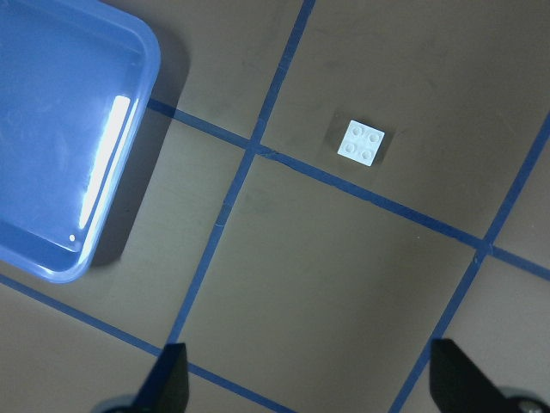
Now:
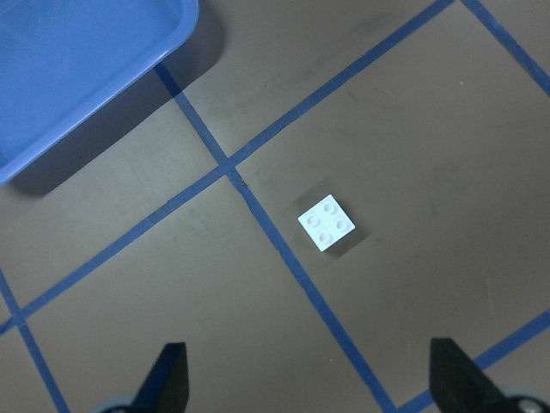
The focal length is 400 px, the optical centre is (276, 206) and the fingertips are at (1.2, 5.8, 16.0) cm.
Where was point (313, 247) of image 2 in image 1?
[359, 166]
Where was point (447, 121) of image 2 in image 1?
[405, 7]
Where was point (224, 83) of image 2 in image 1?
[207, 81]
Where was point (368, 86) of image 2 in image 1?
[327, 15]
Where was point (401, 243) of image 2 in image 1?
[422, 123]
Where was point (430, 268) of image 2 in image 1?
[453, 128]
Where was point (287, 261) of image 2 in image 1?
[345, 189]
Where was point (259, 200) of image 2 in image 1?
[294, 157]
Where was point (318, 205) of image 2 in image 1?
[347, 133]
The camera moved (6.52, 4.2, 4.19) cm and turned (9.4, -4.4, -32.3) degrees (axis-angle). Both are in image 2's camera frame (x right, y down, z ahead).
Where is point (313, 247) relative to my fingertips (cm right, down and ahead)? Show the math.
In image 1: (359, 166)
Lens distortion: small
Without the rotation = (359, 166) rotated by (-9.4, 4.4, 32.3) degrees = (381, 289)
Disparity in x = 381 − 313 = 68 px
Pixels from centre = 381 − 276 = 105 px
Depth = (focal length × move right − pixels from centre × move ahead) / disparity = (400 × 6.52 − 105 × 4.19) / 68 = (2608 − 439.95) / 68 = 2168.05 / 68 = 31.9 cm
Right of the camera = (x − centre x) × depth / focal length = (313 − 276) × 31.9 / 400 = 3.0 cm
Down from the camera = (y − centre y) × depth / focal length = (247 − 206) × 31.9 / 400 = 3.3 cm
From the fingertips = (right, down, depth) − fingertips = (3.0, 3.3, 31.9) − (1.2, 5.8, 16.0) = (1.8, -2.5, 15.9) cm
Between the fingers? no
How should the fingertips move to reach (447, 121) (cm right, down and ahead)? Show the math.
In image 1: (405, 7)
Lens distortion: small
Without the rotation = (405, 7) rotated by (-9.4, 4.4, 32.3) degrees = (500, 179)
Disparity in y = 179 − 121 = 58 px
Pixels from centre = 179 − 206 = -27 px
Depth = (focal length × move down − pixels from centre × move ahead) / disparity = (400 × 4.2 − (-27) × 4.19) / 58 = (1680 − (-113.13)) / 58 = 1793.13 / 58 = 30.9 cm
Right of the camera = (x − centre x) × depth / focal length = (447 − 276) × 30.9 / 400 = 13.2 cm
Down from the camera = (y − centre y) × depth / focal length = (121 − 206) × 30.9 / 400 = -6.6 cm
From the fingertips = (right, down, depth) − fingertips = (13.2, -6.6, 30.9) − (1.2, 5.8, 16.0) = (12.0, -12.4, 14.9) cm
Between the fingers? no
